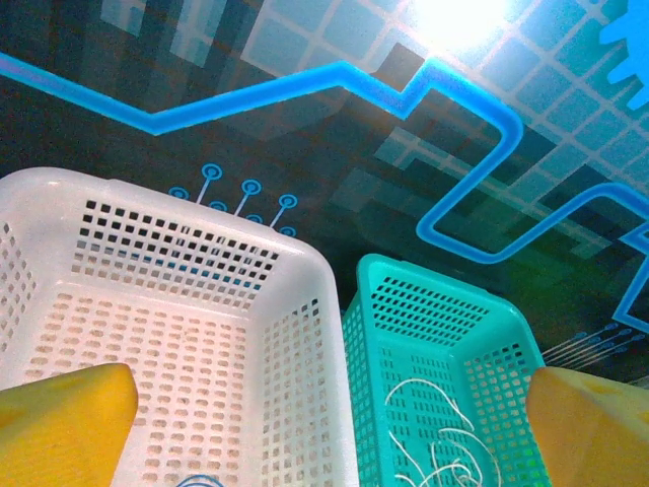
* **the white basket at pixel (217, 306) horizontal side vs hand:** Left.
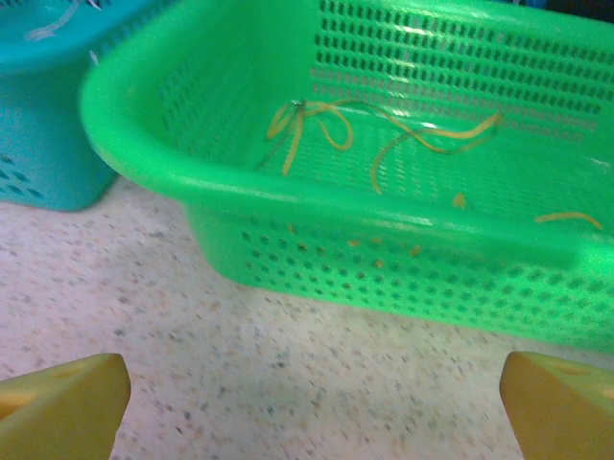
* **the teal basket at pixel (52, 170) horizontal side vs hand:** Left.
